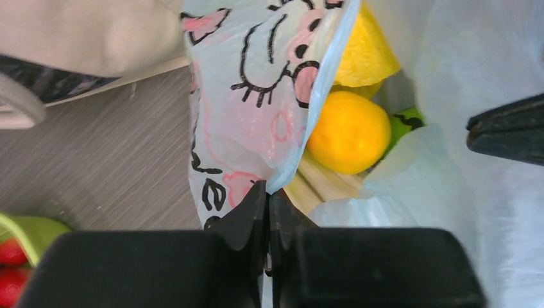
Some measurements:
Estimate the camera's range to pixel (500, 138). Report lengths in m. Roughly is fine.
0.07 m

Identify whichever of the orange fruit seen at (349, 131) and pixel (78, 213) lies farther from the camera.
pixel (78, 213)

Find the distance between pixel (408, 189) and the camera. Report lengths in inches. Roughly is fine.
8 in

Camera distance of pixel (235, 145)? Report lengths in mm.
142 mm

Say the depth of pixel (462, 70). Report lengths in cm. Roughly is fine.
16 cm

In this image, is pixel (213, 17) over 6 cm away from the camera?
yes

